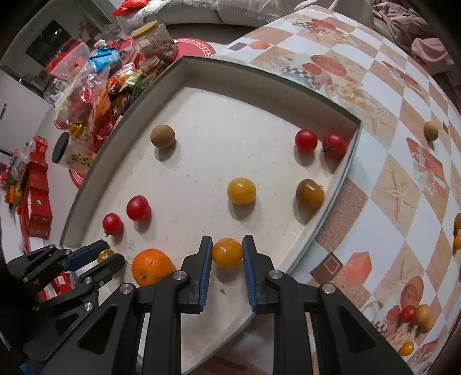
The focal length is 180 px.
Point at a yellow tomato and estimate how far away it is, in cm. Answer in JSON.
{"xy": [241, 191], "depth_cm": 12.7}
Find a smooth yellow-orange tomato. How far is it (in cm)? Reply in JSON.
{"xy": [227, 251], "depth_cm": 11.2}
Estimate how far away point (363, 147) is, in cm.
13.1
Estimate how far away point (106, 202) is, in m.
0.176
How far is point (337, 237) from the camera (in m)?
0.124
